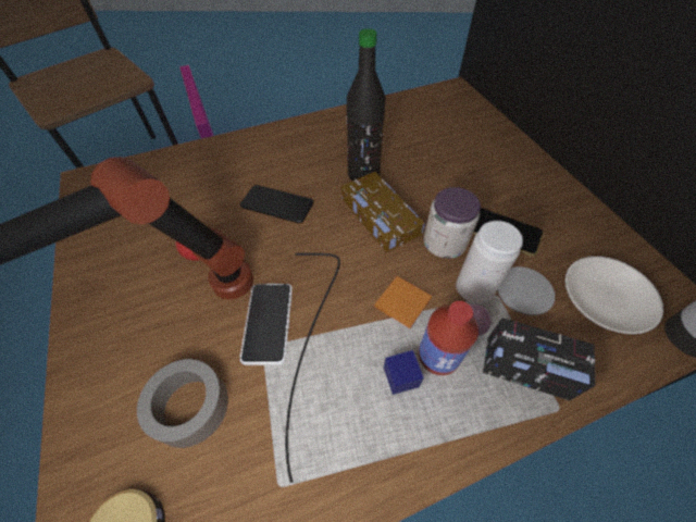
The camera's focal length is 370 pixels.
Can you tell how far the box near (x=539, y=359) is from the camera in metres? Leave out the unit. 0.521
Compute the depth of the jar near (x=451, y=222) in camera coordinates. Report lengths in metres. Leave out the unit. 0.636
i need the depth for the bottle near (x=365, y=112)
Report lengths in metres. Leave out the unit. 0.696
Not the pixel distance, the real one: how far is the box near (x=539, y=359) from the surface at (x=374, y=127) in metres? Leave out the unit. 0.499
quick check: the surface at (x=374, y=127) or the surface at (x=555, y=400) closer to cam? surface at (x=555, y=400)
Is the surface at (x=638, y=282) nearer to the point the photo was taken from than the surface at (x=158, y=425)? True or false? False.
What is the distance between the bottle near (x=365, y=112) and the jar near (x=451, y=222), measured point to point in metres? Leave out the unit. 0.264
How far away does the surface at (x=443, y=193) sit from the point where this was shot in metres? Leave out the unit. 0.661
